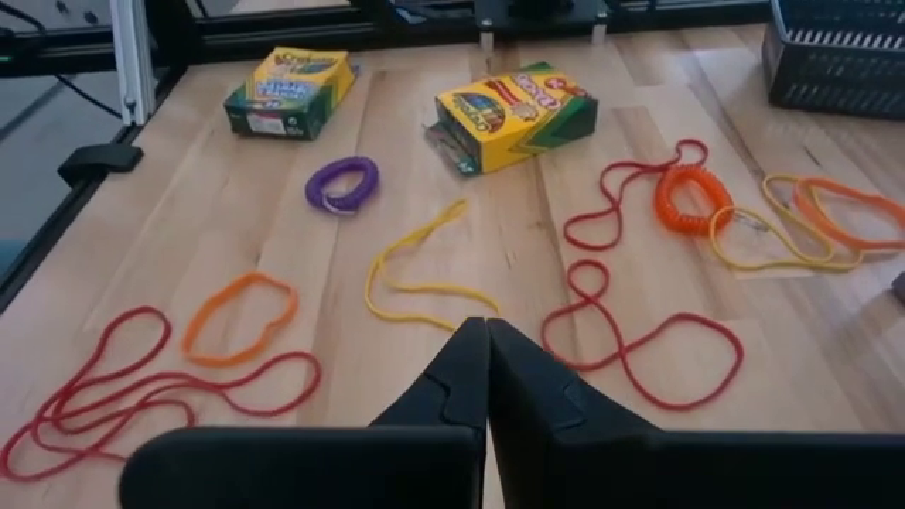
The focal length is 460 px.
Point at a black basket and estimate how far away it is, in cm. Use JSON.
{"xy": [846, 69], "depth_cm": 31.6}
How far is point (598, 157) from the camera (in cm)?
32.6
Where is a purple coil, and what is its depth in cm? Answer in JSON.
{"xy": [344, 204], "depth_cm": 30.6}
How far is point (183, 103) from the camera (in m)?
0.421
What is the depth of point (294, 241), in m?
0.294
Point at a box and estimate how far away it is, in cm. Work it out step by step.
Location: (284, 101)
Edge pixels: (236, 89), (342, 96)
Span in pixels = √((342 - 236)² + (96 - 89)²) = 106 px
Real span ≈ 8.5 cm
Distance from the camera = focal length · real span / span in pixels = 460 · 8.5 / 106 = 36.9 cm
